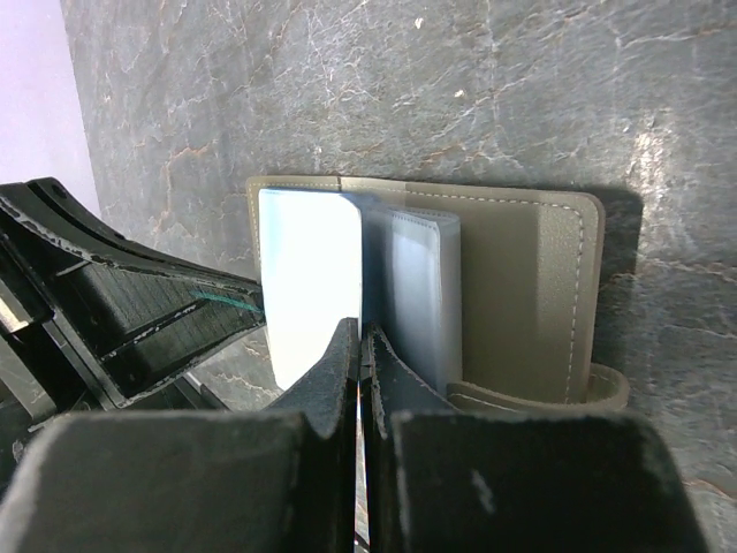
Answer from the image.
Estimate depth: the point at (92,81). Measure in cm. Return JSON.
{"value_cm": 43.6}
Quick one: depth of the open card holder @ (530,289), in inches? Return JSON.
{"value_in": 4.6}
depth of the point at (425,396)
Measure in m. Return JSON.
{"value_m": 0.086}
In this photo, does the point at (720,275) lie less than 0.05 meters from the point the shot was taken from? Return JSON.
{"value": false}
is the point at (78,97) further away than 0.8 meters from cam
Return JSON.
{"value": false}
